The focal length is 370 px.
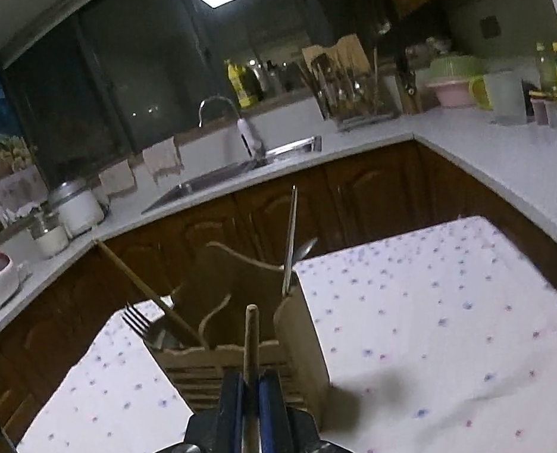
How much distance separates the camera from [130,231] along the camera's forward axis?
59.22 inches

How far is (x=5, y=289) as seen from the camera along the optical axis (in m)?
1.08

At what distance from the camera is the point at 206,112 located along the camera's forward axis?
184.2cm

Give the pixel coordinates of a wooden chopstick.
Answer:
[250,353]

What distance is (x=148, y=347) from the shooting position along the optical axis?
323 millimetres

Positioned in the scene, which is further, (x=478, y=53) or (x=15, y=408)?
(x=478, y=53)

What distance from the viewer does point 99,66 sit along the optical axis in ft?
6.42

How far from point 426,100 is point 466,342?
148.6cm

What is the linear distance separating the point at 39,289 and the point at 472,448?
4.619 ft

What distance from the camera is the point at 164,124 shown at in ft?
6.72

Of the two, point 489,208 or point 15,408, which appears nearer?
point 489,208

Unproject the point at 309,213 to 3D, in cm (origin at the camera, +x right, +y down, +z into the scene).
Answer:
(11.6, -4.8, 139.6)

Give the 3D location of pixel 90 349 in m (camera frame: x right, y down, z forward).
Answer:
(-0.372, 0.236, 0.629)

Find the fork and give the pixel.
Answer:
[140, 321]

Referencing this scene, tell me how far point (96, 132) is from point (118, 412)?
2115mm

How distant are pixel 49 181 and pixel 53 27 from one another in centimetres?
109.7

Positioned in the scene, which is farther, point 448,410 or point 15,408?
point 15,408

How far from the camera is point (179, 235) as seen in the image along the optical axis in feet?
4.89

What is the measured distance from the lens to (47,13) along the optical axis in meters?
1.76
